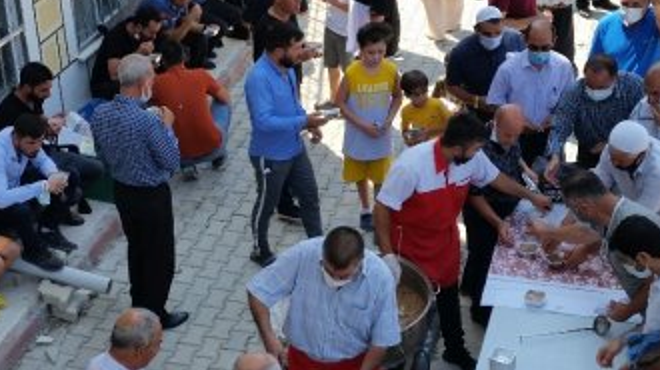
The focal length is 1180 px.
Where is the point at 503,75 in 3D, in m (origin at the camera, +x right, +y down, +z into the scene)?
(1.17, -0.75, 8.10)

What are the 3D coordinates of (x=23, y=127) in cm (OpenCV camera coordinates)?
(-199, -38, 760)

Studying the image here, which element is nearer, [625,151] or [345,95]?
[625,151]

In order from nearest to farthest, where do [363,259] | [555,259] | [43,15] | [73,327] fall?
[363,259], [555,259], [73,327], [43,15]

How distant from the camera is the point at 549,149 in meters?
8.01

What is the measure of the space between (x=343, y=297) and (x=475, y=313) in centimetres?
246

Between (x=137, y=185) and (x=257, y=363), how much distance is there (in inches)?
120

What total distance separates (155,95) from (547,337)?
13.1 ft

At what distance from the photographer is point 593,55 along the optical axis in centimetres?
804

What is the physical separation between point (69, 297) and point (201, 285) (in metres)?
0.96

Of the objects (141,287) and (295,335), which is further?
(141,287)

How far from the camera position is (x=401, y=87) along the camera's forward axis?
7.89 meters

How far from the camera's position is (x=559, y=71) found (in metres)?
8.06

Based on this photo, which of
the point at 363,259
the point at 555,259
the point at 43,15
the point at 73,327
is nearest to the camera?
the point at 363,259

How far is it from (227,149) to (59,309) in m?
2.68

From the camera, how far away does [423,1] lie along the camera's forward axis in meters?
12.1

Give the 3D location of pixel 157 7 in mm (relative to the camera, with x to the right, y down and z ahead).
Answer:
(-1463, -1504, 9933)

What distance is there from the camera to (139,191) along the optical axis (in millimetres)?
7351

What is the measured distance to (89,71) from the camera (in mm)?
10569

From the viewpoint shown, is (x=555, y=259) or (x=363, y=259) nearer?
(x=363, y=259)

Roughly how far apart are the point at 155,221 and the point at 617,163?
2837 millimetres

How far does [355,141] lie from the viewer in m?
8.33

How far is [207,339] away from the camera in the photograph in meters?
7.88
